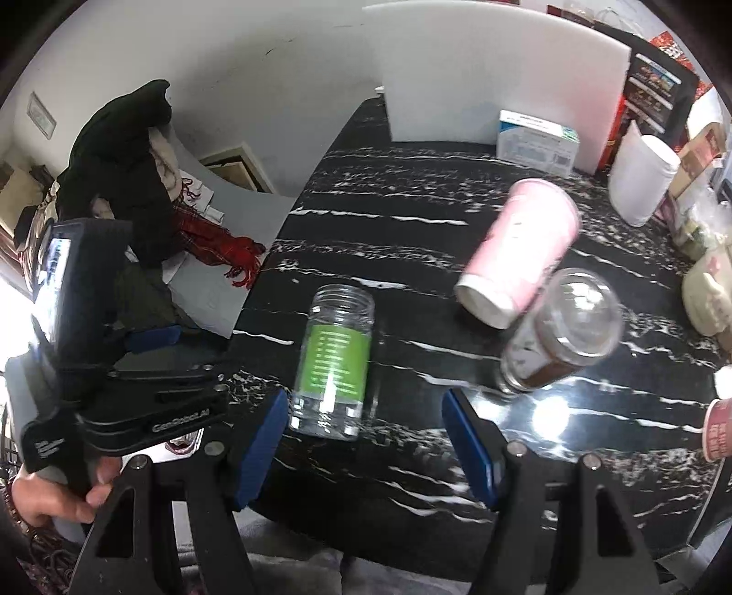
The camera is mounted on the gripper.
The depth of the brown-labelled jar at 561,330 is 0.13 metres.
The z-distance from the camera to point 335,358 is 0.22 metres.
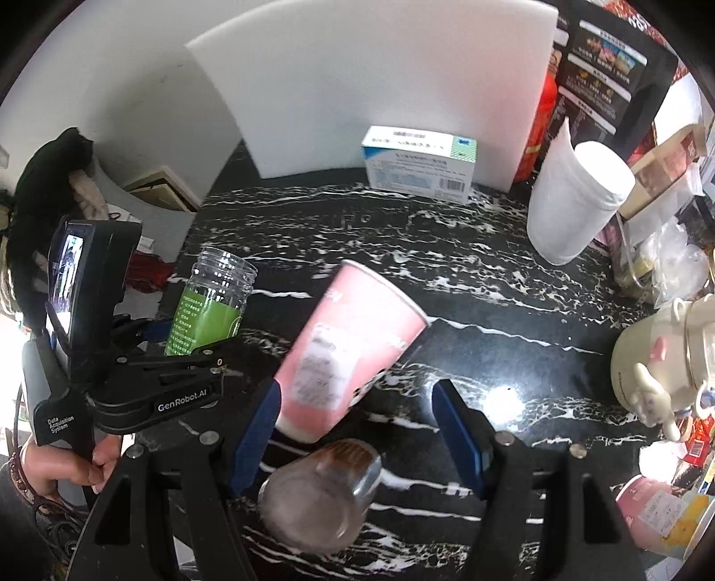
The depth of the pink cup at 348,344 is 0.19 metres.
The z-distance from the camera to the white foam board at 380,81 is 0.21 metres.
